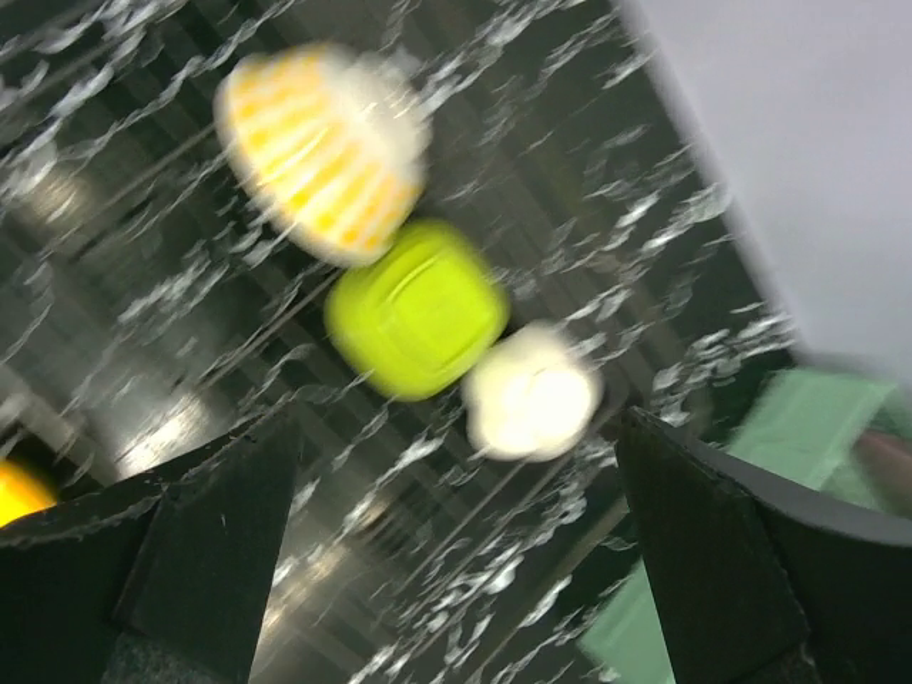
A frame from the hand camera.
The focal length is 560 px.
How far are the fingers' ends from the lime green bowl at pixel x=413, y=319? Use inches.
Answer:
Roughly 7 in
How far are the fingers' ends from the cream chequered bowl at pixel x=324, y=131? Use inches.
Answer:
Roughly 7 in
